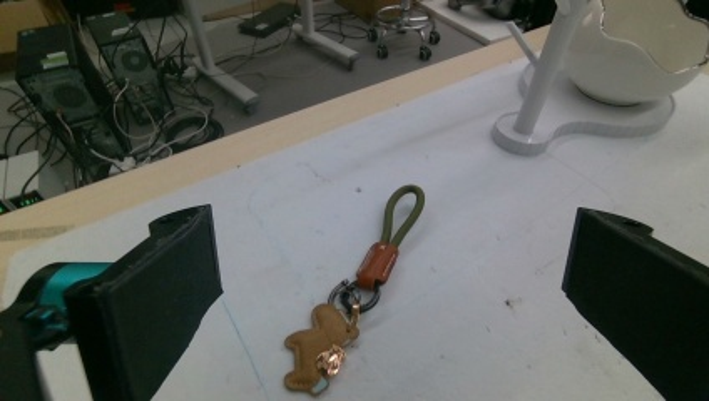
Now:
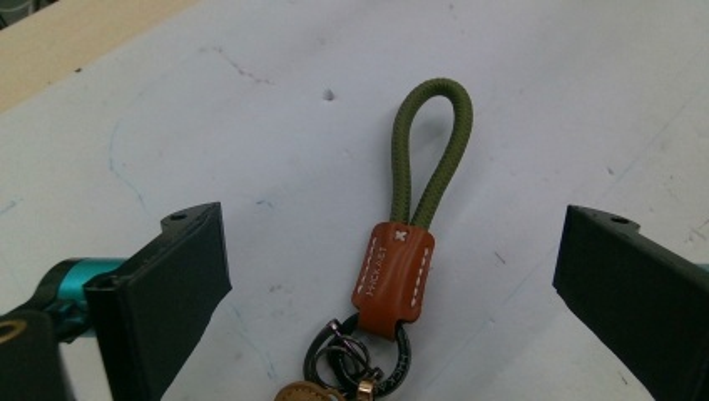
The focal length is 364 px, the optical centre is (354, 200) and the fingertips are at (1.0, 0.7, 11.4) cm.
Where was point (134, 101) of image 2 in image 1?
[263, 182]
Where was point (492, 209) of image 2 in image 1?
[432, 247]
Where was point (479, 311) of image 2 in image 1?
[418, 290]
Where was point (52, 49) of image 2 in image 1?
[225, 155]
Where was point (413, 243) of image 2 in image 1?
[388, 251]
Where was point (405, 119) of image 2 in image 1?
[393, 200]
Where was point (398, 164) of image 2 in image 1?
[386, 219]
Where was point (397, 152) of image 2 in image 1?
[386, 214]
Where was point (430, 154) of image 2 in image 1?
[404, 219]
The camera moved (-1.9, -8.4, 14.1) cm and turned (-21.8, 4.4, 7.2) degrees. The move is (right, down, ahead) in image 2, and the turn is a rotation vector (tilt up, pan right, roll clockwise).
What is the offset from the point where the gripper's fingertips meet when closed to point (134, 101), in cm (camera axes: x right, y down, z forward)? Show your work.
In image 1: (263, 182)
Lens distortion: small
Corrected for the turn = (263, 182) rotated by (21.8, -4.4, -7.2) degrees = (211, 47)
Disparity in x = 211 - 134 = 77 px
Pixels from centre = 211 - 354 = -143 px
Depth = (focal length * move right - pixels from centre * move ahead) / disparity = (364 * (-1.9) - (-143) * 14.1) / 77 = (-691.6 - (-2016.3)) / 77 = 1324.7 / 77 = 17.2 cm
Right of the camera: about -10.5 cm
Down from the camera: about -4.8 cm
From the fingertips = (right, down, depth) - fingertips = (-10.5, -4.8, 17.2) - (1.0, 0.7, 11.4) = (-11.5, -5.5, 5.8) cm
Would the fingertips close on that exact spot? no
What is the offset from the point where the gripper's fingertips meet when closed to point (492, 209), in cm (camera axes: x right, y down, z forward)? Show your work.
In image 1: (432, 247)
Lens distortion: small
Corrected for the turn = (432, 247) rotated by (21.8, -4.4, -7.2) degrees = (401, 98)
Disparity in y = 98 - 209 = -111 px
Pixels from centre = 98 - 200 = -102 px
Depth = (focal length * move down - pixels from centre * move ahead) / disparity = (364 * (-8.4) - (-102) * 14.1) / (-111) = (-3057.6 - (-1438.2)) / (-111) = -1619.4 / (-111) = 14.6 cm
Right of the camera = (x - centre x) * depth / focal length = (492 - 354) * 14.6 / 364 = 5.5 cm
Down from the camera = (y - centre y) * depth / focal length = (209 - 200) * 14.6 / 364 = 0.4 cm
From the fingertips = (right, down, depth) - fingertips = (5.5, 0.4, 14.6) - (1.0, 0.7, 11.4) = (4.5, -0.3, 3.2) cm
Would the fingertips close on that exact spot? no
